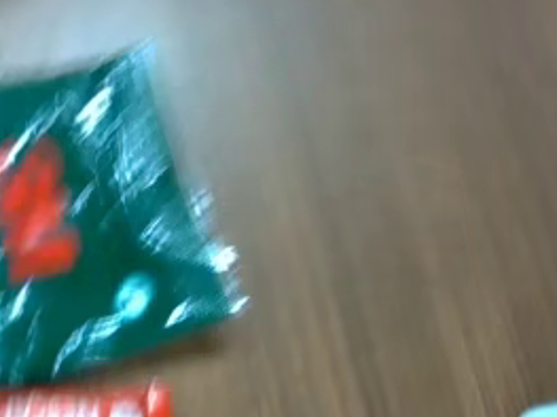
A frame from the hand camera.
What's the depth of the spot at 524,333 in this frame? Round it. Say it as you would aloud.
Thirty-seven centimetres
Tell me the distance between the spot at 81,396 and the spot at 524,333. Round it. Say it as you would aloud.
Twenty-three centimetres
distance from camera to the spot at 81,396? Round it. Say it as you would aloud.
Twenty-eight centimetres
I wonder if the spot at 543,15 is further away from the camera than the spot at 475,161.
Yep
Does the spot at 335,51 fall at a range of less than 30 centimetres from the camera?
Nope
